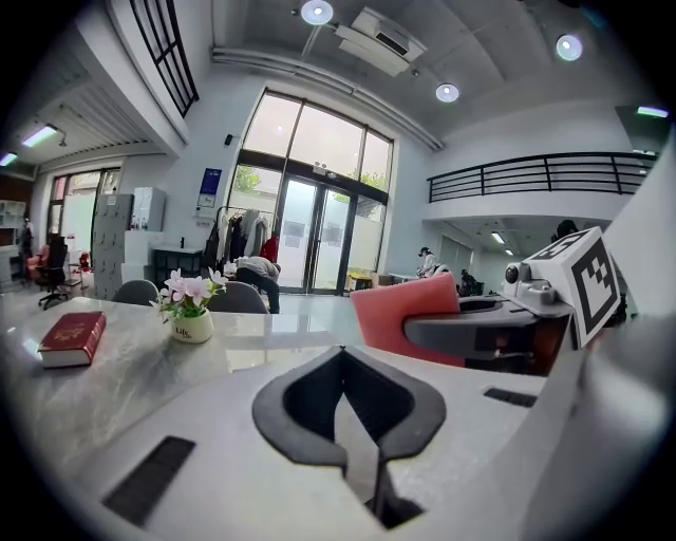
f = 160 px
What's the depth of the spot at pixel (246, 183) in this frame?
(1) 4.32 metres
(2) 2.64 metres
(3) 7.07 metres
2
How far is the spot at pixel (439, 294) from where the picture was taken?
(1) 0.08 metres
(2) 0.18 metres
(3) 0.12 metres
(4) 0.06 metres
3
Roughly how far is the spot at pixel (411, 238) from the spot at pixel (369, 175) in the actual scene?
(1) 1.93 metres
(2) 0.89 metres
1
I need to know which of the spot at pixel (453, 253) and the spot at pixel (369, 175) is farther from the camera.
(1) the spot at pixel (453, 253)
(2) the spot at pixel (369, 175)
1
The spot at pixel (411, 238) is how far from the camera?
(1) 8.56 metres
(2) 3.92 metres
2
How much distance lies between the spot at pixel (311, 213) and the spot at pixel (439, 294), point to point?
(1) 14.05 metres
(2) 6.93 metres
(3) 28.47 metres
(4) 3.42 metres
4
